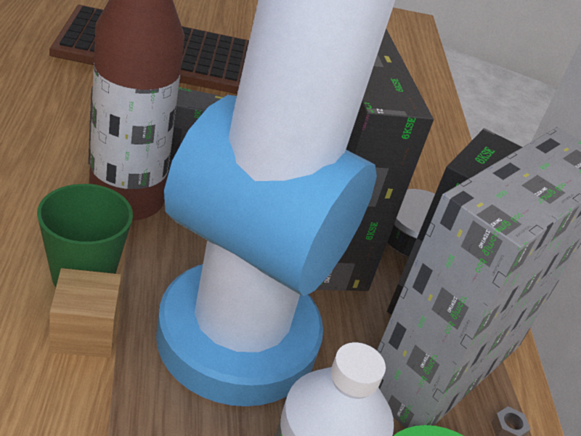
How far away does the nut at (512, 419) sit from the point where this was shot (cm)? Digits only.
64.7
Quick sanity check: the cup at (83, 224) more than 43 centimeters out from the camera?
yep
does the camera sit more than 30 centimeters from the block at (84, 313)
yep
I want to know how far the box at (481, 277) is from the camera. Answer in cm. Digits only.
51.3
